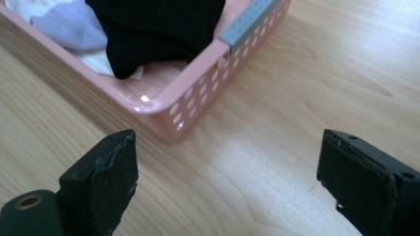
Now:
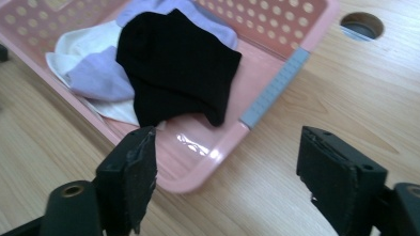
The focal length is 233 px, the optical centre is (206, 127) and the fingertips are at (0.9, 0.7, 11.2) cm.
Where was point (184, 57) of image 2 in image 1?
out of view
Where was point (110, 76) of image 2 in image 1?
[81, 23]
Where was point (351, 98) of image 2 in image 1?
[341, 43]
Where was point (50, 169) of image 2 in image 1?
[26, 136]
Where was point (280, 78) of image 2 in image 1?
[260, 1]
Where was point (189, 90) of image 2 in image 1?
[167, 31]
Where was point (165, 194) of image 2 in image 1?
[140, 144]
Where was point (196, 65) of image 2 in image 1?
[174, 6]
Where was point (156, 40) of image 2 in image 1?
out of view
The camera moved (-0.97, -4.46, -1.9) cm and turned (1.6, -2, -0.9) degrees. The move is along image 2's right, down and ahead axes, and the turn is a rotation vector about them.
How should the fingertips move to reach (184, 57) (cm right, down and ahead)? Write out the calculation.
Same point in image 1: out of view, so can't triangulate
Depth ~ 24.8 cm
Right of the camera = (x - centre x) * depth / focal length = (184 - 206) * 24.8 / 233 = -2.3 cm
Down from the camera = (y - centre y) * depth / focal length = (57 - 127) * 24.8 / 233 = -7.5 cm
From the fingertips = (right, down, depth) - fingertips = (-2.3, -7.5, 24.8) - (0.9, 0.7, 11.2) = (-3.2, -8.2, 13.6) cm
Is that point where the fingertips would close? no
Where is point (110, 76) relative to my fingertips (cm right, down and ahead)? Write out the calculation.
Same point in image 1: (81, 23)
Lens distortion: small
Corrected for the turn = (81, 23) rotated by (-1.6, 2, 0.9) degrees = (94, 31)
Shift in y = 31 - 76 = -45 px
Pixels from centre = 31 - 127 = -96 px
Depth = (focal length * move down - pixels from centre * move ahead) / shift = (233 * (-4.46) - (-96) * (-1.9)) / (-45) = (-1039.18 - 182.4) / (-45) = -1221.58 / (-45) = 27.1 cm
Right of the camera ~ -11.3 cm
Down from the camera ~ -6.0 cm
From the fingertips = (right, down, depth) - fingertips = (-11.3, -6.0, 27.1) - (0.9, 0.7, 11.2) = (-12.2, -6.7, 15.9) cm
Is that point where the fingertips would close? no
